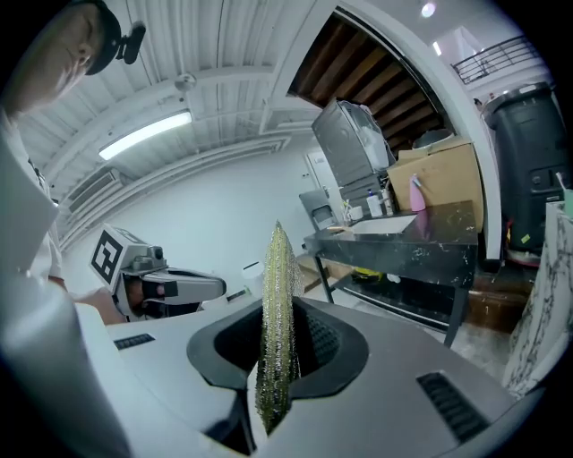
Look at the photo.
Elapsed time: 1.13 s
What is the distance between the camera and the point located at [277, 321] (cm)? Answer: 7 centimetres
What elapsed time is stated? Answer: 1.13 s
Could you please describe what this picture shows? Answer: A wide-angle view from a gripper shows a sparkling, greenish-gold object held between its jaws, with a dark table, a cardboard box, a black bin and a person wearing a cap in a white-walled room.
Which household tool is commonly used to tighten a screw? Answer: A screwdriver
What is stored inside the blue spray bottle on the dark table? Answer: The spray bottle is pink, and its contents are not visible.
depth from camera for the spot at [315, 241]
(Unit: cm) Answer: 95 centimetres
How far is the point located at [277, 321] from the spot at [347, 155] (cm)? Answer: 151 centimetres
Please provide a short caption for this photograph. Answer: Gripper holding a glittery greenish object in a workshop
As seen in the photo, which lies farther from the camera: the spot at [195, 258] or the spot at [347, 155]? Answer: the spot at [195, 258]
